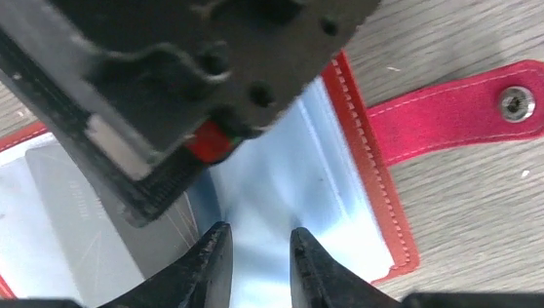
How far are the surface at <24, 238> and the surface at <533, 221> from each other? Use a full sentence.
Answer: In the real scene, the surface at <24, 238> and the surface at <533, 221> are separated by 18.5 centimetres, point to point.
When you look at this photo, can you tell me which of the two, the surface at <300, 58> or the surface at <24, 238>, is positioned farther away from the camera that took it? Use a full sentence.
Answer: Of the surface at <300, 58> and the surface at <24, 238>, the more distant from the viewpoint is the surface at <24, 238>.
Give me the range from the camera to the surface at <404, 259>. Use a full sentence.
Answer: The surface at <404, 259> appears at a camera distance of 15.4 centimetres.
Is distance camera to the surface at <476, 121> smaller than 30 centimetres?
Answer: Yes.
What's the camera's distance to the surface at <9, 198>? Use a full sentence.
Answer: Looking through the camera, the surface at <9, 198> is about 14.8 centimetres away.
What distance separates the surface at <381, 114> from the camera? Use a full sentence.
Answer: In this image, the depth of the surface at <381, 114> is roughly 14.1 centimetres.
